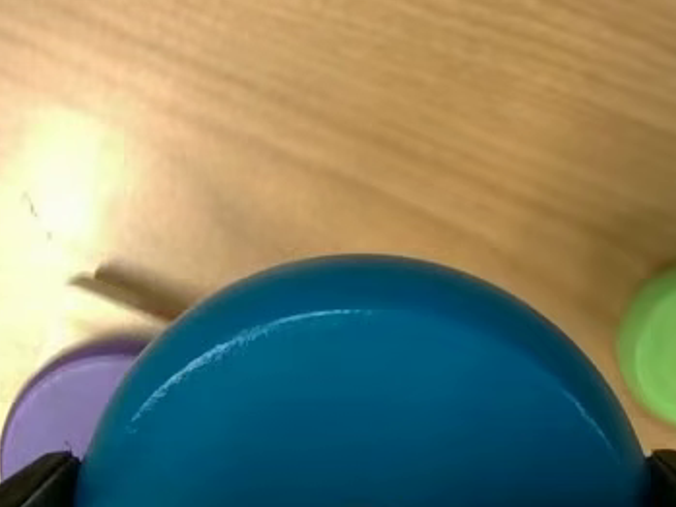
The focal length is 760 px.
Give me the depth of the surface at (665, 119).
24.1cm
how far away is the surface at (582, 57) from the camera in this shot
24.0cm
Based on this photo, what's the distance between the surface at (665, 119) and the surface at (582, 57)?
3.4cm
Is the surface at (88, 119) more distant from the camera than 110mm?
yes
